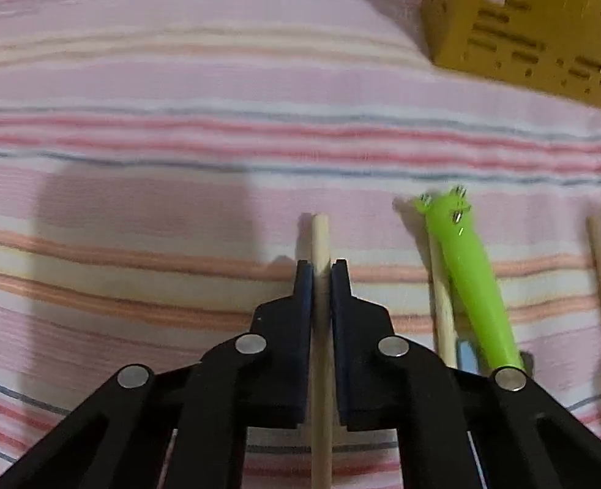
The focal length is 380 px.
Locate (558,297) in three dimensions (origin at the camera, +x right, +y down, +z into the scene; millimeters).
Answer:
(110, 28, 135)

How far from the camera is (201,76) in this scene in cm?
17.3

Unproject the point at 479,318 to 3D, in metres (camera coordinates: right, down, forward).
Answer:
(0.063, 0.029, 0.123)

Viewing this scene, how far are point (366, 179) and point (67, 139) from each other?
144 mm

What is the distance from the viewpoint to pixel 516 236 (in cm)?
14.7

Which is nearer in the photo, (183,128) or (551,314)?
(551,314)

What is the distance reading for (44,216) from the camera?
0.138 metres

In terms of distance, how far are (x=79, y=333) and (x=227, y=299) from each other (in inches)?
2.33

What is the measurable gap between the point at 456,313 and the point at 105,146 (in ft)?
0.544

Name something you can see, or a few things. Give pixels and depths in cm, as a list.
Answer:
- pale wooden chopstick (319, 239): 13.8 cm
- green frog-headed utensil (468, 279): 12.7 cm

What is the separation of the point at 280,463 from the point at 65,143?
16.4 cm

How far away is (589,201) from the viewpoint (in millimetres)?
155

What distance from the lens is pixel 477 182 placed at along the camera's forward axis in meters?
0.157

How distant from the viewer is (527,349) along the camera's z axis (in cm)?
12.7

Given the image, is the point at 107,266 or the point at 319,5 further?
the point at 319,5

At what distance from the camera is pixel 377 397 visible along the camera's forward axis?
0.225 ft

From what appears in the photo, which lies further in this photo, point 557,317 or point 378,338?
point 557,317

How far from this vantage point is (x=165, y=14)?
0.195 metres
